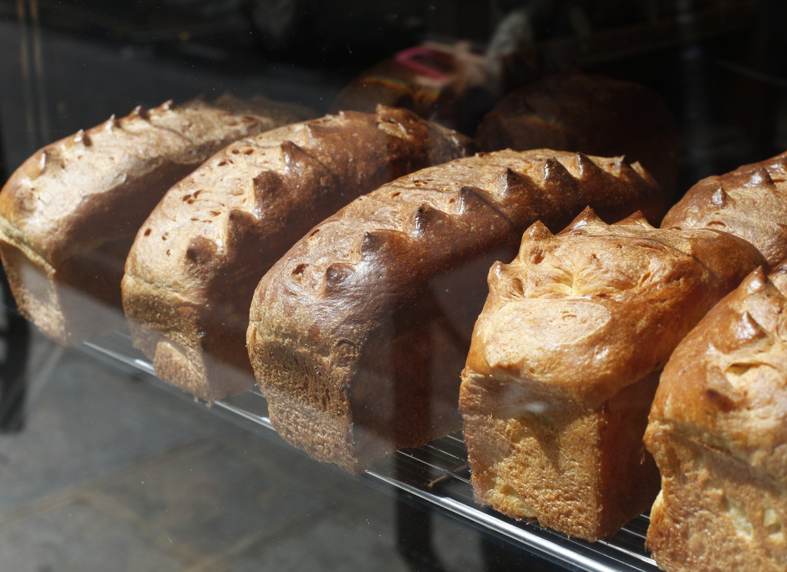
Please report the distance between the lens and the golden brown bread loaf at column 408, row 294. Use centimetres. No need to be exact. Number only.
74
